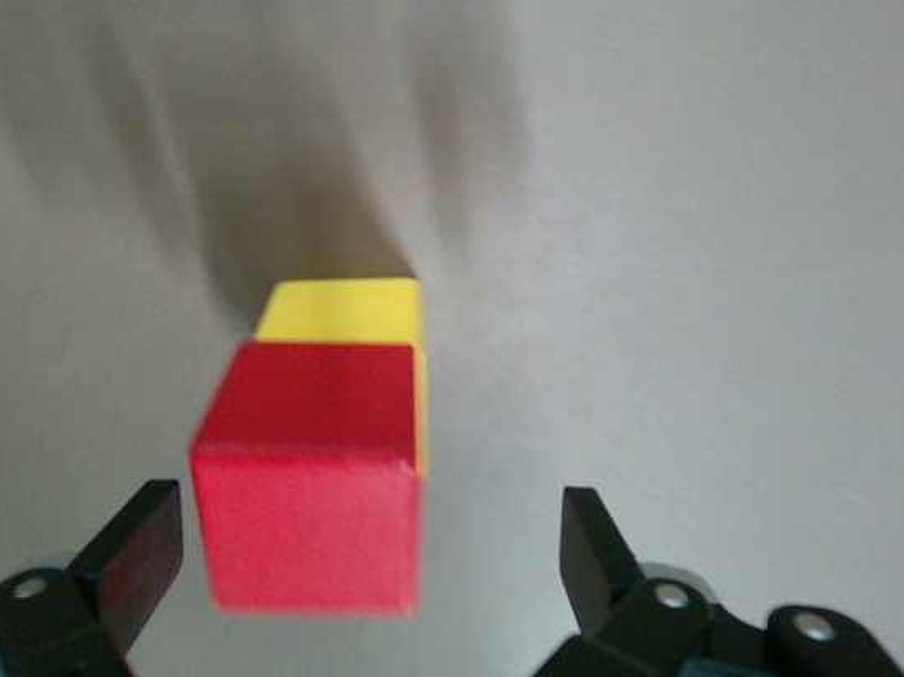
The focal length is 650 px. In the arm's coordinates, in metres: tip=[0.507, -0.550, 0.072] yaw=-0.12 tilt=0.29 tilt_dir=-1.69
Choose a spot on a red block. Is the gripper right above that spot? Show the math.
Red block: at (312, 478)
Where the gripper would land: (372, 528)
Error right in the picture ~ -0.009 m
Error up in the picture ~ 0.034 m
Picture right, in the arm's axes = (cos(yaw), sin(yaw)) = (cos(-0.12), sin(-0.12)) = (0.993, -0.120)
Picture up, in the arm's axes = (-sin(yaw), cos(yaw)) = (0.120, 0.993)
Move = error right * picture right + error up * picture up = -0.009 * (0.993, -0.120) + 0.034 * (0.120, 0.993) = (-0.005, 0.035) m
New position = tip + move = (0.507, -0.550) + (-0.005, 0.035) = (0.502, -0.515) m
Length of the move = sqrt((-0.005)**2 + 0.035**2) = 0.035 m
Lined up (within 0.02 m)? 0.035 >= 0.02, so no
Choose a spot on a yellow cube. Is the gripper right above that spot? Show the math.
Yellow cube: at (347, 308)
Where the gripper would land: (372, 528)
Error right in the picture ~ -0.009 m
Error up in the picture ~ 0.040 m
Picture right, in the arm's axes = (cos(yaw), sin(yaw)) = (cos(-0.12), sin(-0.12)) = (0.993, -0.120)
Picture up, in the arm's axes = (-sin(yaw), cos(yaw)) = (0.120, 0.993)
Move = error right * picture right + error up * picture up = -0.009 * (0.993, -0.120) + 0.040 * (0.120, 0.993) = (-0.004, 0.041) m
New position = tip + move = (0.507, -0.550) + (-0.004, 0.041) = (0.503, -0.509) m
Length of the move = sqrt((-0.004)**2 + 0.041**2) = 0.041 m
Lined up (within 0.02 m)? 0.041 >= 0.02, so no
